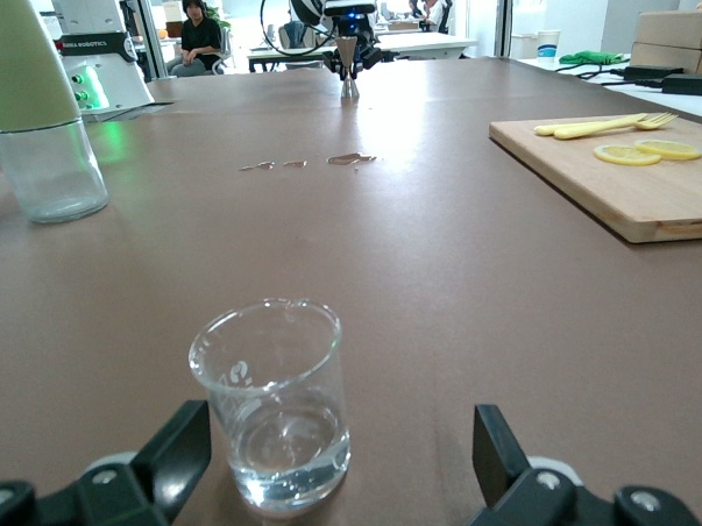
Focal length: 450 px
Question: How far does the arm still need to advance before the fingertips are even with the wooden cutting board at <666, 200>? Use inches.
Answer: The along-axis distance from the fingertips to the wooden cutting board at <666, 200> works out to 7.1 in.

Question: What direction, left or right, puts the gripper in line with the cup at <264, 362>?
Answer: The side of the gripper that the cup at <264, 362> is on is the left.

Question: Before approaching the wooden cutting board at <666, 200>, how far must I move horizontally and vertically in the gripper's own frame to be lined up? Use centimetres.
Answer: The in-plane displacement from the gripper axis to the wooden cutting board at <666, 200> amounts to 23.2 cm to the right and 7.5 cm up.

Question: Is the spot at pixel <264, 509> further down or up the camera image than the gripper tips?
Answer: In the camera image, the spot at pixel <264, 509> appears further down.

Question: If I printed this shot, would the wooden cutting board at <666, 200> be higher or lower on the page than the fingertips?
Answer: The wooden cutting board at <666, 200> is higher in the shot.

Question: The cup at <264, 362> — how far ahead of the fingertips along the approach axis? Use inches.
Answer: Along the tool axis, the cup at <264, 362> sits beyond the tool tip by 0.4 in.

